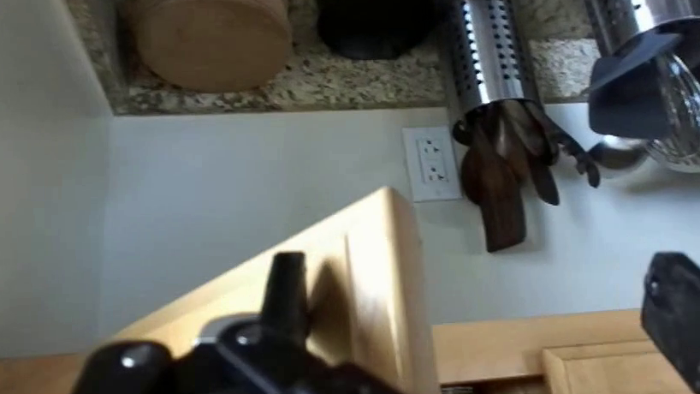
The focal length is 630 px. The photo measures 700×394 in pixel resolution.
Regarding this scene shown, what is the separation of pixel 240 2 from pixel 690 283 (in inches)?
25.89

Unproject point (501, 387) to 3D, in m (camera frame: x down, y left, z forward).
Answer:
(0.135, -0.107, 0.436)

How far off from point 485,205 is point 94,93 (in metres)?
0.50

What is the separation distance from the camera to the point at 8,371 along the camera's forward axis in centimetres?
40.2

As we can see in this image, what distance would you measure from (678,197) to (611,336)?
0.55 metres

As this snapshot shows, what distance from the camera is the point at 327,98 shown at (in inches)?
35.37

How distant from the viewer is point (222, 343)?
11.2 centimetres

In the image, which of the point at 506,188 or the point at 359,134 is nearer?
the point at 506,188

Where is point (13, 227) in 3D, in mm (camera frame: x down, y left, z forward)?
(24, 265, 500)

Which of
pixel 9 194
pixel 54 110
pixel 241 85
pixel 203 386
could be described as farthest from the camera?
pixel 241 85

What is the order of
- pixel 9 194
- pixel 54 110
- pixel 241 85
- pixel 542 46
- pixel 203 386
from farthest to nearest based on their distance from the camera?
pixel 542 46 → pixel 241 85 → pixel 54 110 → pixel 9 194 → pixel 203 386

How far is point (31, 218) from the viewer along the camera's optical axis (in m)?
0.54

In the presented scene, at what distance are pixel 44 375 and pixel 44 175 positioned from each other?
0.25 m

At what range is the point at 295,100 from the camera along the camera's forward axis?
0.89 metres

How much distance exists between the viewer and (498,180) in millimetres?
782

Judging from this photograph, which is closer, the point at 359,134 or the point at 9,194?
the point at 9,194

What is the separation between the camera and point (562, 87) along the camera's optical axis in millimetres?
938

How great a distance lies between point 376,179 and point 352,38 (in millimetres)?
195

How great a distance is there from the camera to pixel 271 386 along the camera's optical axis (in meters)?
0.10

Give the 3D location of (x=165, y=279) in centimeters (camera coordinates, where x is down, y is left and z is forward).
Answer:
(10.3, 22.8, 77.9)

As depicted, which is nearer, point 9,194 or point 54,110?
point 9,194

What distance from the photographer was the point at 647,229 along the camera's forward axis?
2.855 ft

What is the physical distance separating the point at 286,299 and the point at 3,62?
469mm
